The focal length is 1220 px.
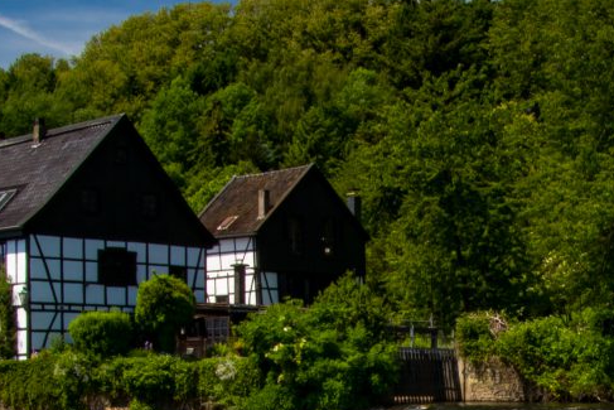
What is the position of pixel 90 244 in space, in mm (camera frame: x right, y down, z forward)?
(-7994, 1429, 44731)

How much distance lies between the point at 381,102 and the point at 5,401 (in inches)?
1564

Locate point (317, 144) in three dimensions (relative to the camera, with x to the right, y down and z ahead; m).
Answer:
(0.58, -3.64, 74.58)

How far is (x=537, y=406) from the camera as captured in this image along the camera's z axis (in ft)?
98.6

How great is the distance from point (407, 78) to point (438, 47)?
2.50 metres

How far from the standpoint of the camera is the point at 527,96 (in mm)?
67558

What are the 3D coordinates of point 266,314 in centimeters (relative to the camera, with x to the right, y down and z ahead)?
(-106, 290, 3238)

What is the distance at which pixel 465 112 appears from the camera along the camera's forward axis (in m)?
43.6

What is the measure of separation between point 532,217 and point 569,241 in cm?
553

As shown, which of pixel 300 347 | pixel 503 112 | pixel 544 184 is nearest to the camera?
pixel 300 347

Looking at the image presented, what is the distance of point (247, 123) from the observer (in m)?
75.9

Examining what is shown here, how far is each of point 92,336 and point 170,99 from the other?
46.4 m

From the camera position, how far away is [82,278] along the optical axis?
1734 inches

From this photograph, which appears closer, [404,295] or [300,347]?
[300,347]

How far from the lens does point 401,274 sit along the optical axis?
43212 mm

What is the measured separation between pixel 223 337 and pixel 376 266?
27791 mm

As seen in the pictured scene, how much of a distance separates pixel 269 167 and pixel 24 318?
36.0 metres

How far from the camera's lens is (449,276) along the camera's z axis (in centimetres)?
4191

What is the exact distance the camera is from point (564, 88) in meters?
38.3

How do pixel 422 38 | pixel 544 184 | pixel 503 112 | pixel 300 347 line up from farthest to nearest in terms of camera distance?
pixel 422 38 > pixel 503 112 > pixel 544 184 > pixel 300 347

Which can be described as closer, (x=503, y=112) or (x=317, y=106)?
(x=503, y=112)

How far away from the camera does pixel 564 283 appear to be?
113 ft

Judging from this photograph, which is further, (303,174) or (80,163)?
(303,174)
